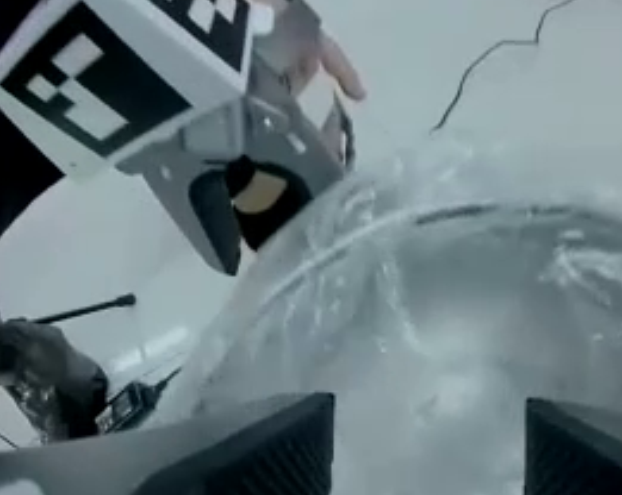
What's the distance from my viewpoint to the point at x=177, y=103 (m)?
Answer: 0.137
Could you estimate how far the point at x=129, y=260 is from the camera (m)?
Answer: 0.746
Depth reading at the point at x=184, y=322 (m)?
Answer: 0.600
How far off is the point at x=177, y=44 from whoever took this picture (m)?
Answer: 0.115
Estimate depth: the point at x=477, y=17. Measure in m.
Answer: 0.772
